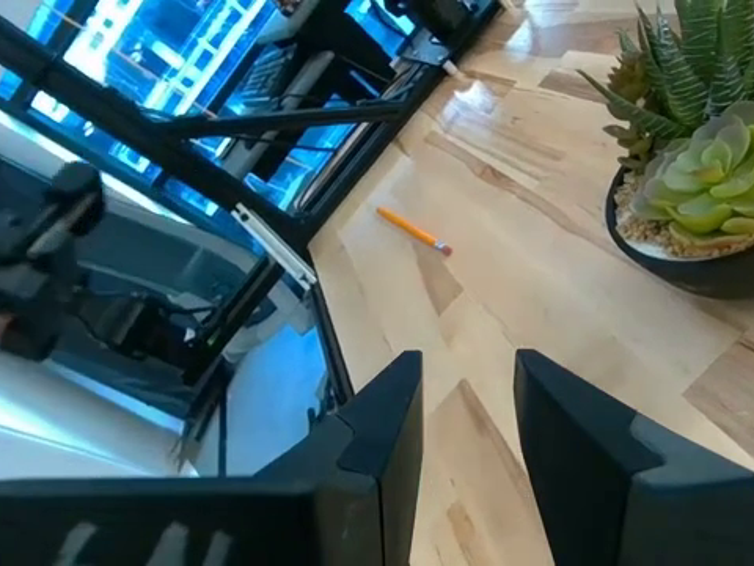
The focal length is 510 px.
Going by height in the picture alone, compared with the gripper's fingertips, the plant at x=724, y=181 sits higher.
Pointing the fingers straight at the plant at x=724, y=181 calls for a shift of 0.10 m to the right and 0.02 m up.
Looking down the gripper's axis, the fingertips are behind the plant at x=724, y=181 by 0.10 m.
